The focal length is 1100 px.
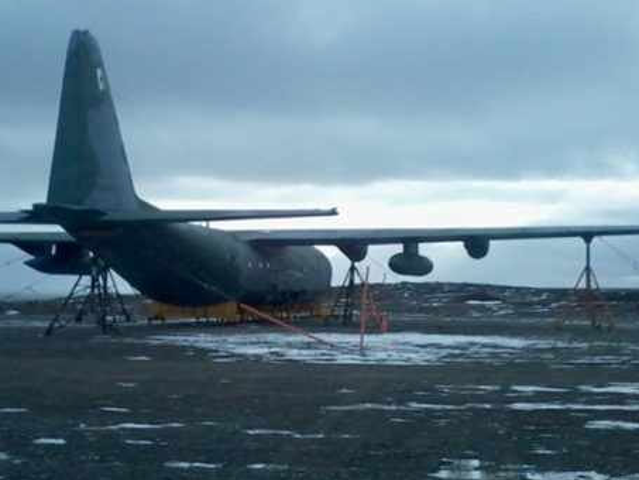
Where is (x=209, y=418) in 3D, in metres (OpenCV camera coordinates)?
(-1.24, 2.01, 12.40)

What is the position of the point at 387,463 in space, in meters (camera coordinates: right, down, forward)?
(0.59, 1.95, 9.68)

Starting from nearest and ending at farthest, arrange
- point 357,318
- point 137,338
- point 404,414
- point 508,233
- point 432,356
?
1. point 404,414
2. point 432,356
3. point 137,338
4. point 508,233
5. point 357,318

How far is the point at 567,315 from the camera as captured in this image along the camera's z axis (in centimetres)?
5211

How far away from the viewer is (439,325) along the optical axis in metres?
39.3

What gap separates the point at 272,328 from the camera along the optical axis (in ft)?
121

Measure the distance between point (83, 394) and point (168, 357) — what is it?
22.4ft

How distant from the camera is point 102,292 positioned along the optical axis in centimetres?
3149

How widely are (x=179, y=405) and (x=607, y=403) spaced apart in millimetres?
5437

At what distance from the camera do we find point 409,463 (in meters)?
9.69

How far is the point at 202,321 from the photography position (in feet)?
137

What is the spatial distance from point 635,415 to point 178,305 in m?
24.9

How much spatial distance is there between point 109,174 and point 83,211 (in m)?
2.77

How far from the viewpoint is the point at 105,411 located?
12918 mm

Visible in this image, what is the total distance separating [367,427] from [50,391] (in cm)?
514

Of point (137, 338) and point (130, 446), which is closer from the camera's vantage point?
point (130, 446)

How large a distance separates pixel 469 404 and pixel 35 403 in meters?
5.44

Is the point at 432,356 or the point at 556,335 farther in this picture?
the point at 556,335

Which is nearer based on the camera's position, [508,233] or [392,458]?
[392,458]

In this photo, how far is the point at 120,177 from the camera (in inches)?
1164

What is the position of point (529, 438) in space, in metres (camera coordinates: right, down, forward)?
(2.10, 1.98, 11.20)

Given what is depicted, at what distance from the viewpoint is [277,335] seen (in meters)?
31.8

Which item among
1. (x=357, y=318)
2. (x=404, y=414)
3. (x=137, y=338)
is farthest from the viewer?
(x=357, y=318)
